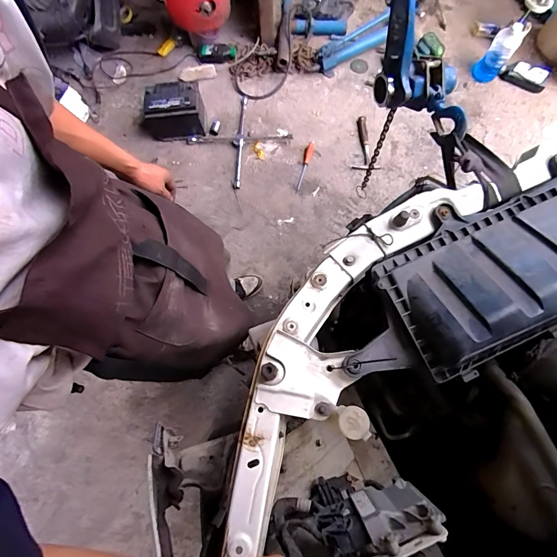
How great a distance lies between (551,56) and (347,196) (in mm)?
1346

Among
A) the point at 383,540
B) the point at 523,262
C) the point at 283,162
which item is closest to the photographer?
the point at 383,540

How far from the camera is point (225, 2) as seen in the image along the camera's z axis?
1.589 meters

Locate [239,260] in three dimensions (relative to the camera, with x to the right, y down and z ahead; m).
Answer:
(-0.170, -0.077, 1.506)

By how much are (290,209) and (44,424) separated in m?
1.302

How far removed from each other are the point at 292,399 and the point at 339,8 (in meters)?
2.165

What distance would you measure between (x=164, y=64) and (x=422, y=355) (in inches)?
77.60

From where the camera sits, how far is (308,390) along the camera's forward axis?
0.491 m

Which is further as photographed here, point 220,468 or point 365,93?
point 365,93

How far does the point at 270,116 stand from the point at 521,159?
4.265ft

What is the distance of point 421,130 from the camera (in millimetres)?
1682

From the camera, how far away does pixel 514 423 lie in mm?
619

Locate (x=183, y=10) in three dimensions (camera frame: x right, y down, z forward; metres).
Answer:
(-0.422, -1.187, 1.527)

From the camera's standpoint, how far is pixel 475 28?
1893 mm

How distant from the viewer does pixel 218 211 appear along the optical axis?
156.7cm

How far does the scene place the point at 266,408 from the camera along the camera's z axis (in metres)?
0.478

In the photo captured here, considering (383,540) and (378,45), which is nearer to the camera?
(383,540)

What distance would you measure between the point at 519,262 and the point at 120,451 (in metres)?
1.393

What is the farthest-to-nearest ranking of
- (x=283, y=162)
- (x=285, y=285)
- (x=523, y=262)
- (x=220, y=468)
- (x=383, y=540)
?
(x=283, y=162) > (x=285, y=285) > (x=220, y=468) > (x=523, y=262) > (x=383, y=540)

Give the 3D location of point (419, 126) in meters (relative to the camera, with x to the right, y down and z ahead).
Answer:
(0.694, -0.752, 1.697)

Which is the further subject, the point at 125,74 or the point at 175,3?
the point at 125,74

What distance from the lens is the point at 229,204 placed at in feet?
5.181

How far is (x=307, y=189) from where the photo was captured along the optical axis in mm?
1613
